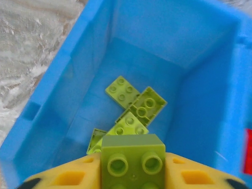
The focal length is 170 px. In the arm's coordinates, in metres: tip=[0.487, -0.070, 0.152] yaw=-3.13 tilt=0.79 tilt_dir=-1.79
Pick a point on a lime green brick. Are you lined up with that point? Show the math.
Lime green brick: at (133, 165)
Spot straight below the gripper: (132, 162)
Gap right in the picture: about -0.003 m
Gap up in the picture: about -0.001 m
Picture right, in the arm's axes = (cos(yaw), sin(yaw)) = (cos(-3.13), sin(-3.13)) = (-1.000, -0.012)
Picture up, in the arm's axes = (-sin(yaw), cos(yaw)) = (0.012, -1.000)
Move = gap right * picture right + gap up * picture up = -0.003 * (-1.000, -0.012) + (-0.001) * (0.012, -1.000) = (0.003, 0.001) m
Goal = tip + move = (0.487, -0.070) + (0.003, 0.001) = (0.490, -0.069) m
Distance to move = sqrt(0.003^2 + 0.001^2) = 0.003 m
Lined up (within 0.02 m)? 0.003 < 0.02, so yes
